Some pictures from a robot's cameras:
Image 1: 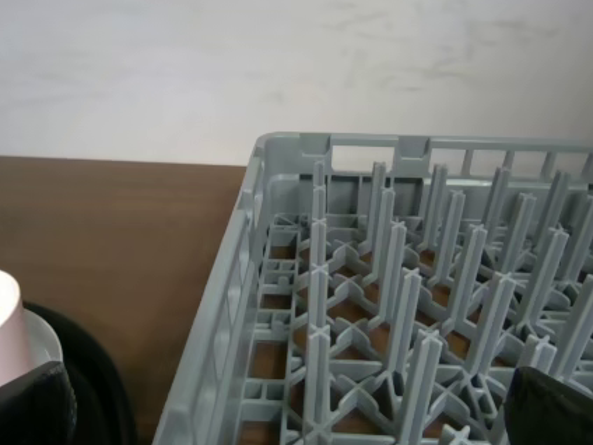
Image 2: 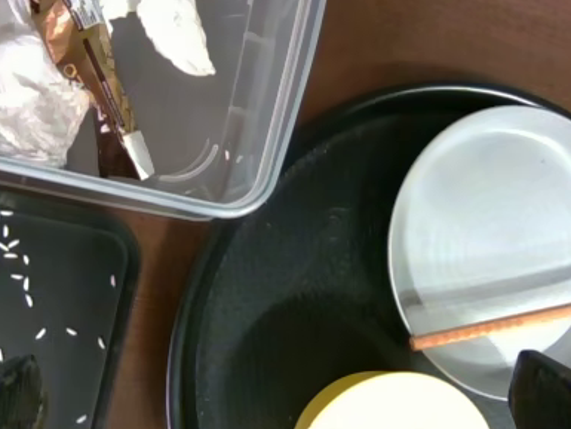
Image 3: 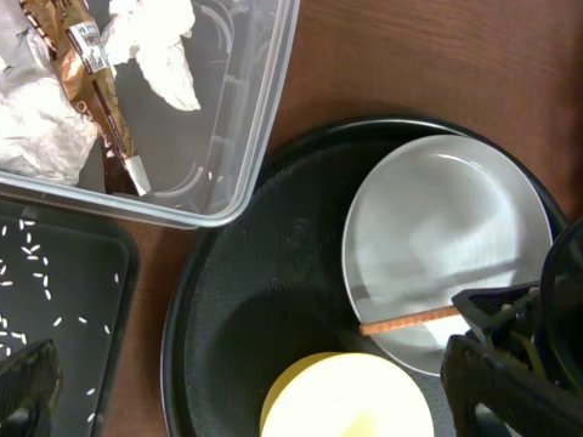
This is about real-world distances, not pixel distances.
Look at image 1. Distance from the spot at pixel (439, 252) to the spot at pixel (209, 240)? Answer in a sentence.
The spot at pixel (439, 252) lies at a distance from the spot at pixel (209, 240) of about 8.9 inches.
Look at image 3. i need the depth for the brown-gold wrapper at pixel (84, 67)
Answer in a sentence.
The distance from the camera to the brown-gold wrapper at pixel (84, 67) is 8.9 inches.
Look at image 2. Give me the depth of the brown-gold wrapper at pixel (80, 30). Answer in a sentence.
Relative to the camera, the brown-gold wrapper at pixel (80, 30) sits at a depth of 9.3 inches.
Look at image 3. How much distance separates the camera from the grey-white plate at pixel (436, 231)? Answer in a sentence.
The scene depth at the grey-white plate at pixel (436, 231) is 13.3 inches.
